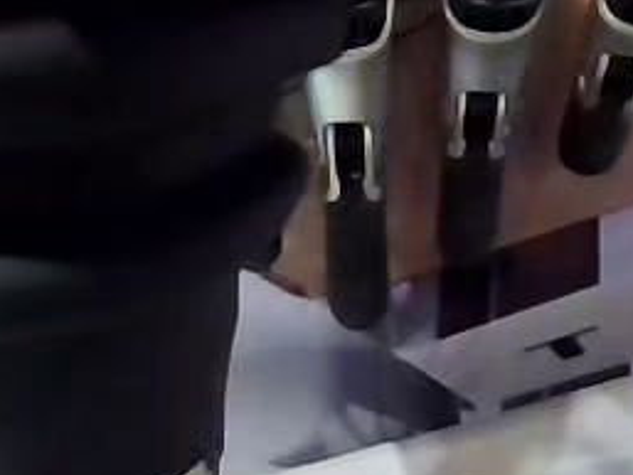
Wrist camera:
**Which of these two is further from the camera: the spot at [45, 345], the spot at [464, 40]? Tell me briefly.**
It would be the spot at [464, 40].

**distance camera the spot at [70, 446]
(Unit: cm) Tell me briefly.**
Roughly 7cm.

**depth of the spot at [429, 55]
(Unit: cm) Tell me briefly.**
About 15cm.

**Need the farther of the spot at [624, 407] and the spot at [227, 227] from the camera. Tell me briefly.**
The farther one is the spot at [624, 407].

**Can you estimate how far the spot at [624, 407] is from the spot at [70, 446]? (Unit: cm) Tell me briefly.**
About 13cm.

**Tell me the distance from the viewpoint to the spot at [195, 338]. (Unit: cm) Tell me briefly.**
Somewhere near 7cm.

